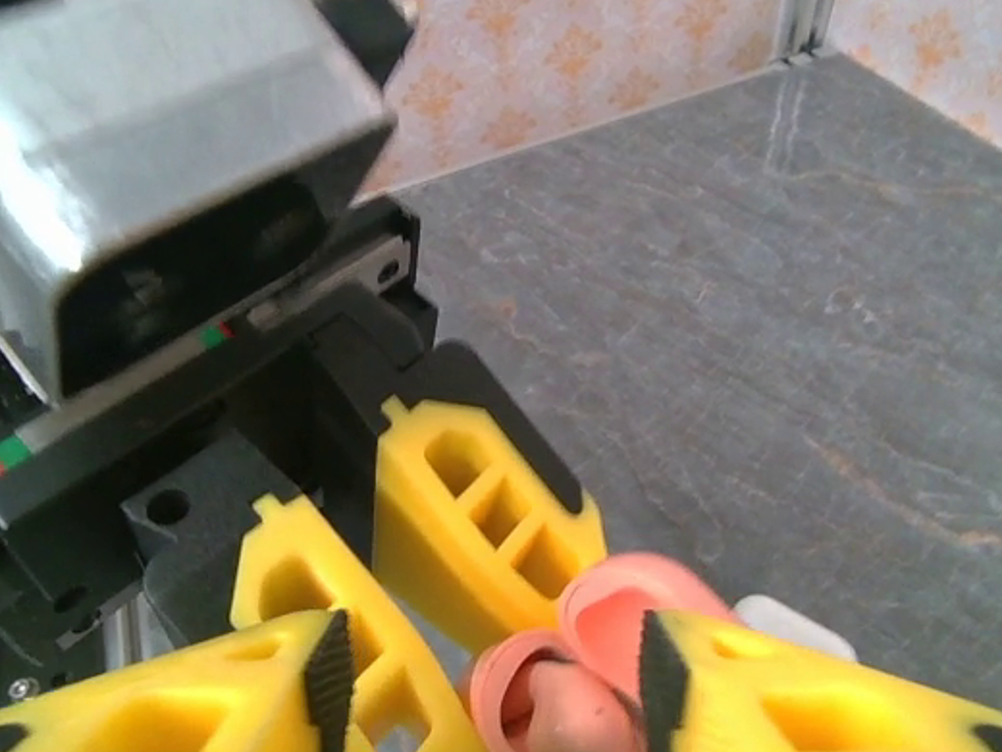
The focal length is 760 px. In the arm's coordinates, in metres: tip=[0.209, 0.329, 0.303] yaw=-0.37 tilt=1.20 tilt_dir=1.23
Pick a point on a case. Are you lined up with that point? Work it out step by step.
Case: pixel (515, 706)
Spot straight below the gripper: (510, 708)
Error right in the picture: about 0.001 m
Error up in the picture: about 0.001 m
Picture right, in the arm's axes = (cos(yaw), sin(yaw)) = (cos(-0.37), sin(-0.37)) = (0.932, -0.362)
Picture up, in the arm's axes = (-sin(yaw), cos(yaw)) = (0.362, 0.932)
Move = error right * picture right + error up * picture up = 0.001 * (0.932, -0.362) + 0.001 * (0.362, 0.932) = (0.001, 0.001) m
New position = tip + move = (0.209, 0.329) + (0.001, 0.001) = (0.210, 0.330) m
Distance to move = sqrt(0.001^2 + 0.001^2) = 0.001 m
Lined up (within 0.02 m)? 0.001 < 0.02, so yes
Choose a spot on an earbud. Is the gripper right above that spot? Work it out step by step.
Earbud: pixel (571, 735)
Spot straight below the gripper: (510, 708)
Error right in the picture: about 0.009 m
Error up in the picture: about -0.003 m
Picture right, in the arm's axes = (cos(yaw), sin(yaw)) = (cos(-0.37), sin(-0.37)) = (0.932, -0.362)
Picture up, in the arm's axes = (-sin(yaw), cos(yaw)) = (0.362, 0.932)
Move = error right * picture right + error up * picture up = 0.009 * (0.932, -0.362) + (-0.003) * (0.362, 0.932) = (0.007, -0.006) m
New position = tip + move = (0.209, 0.329) + (0.007, -0.006) = (0.216, 0.323) m
Distance to move = sqrt(0.007^2 + (-0.006)^2) = 0.009 m
Lined up (within 0.02 m)? 0.009 < 0.02, so yes
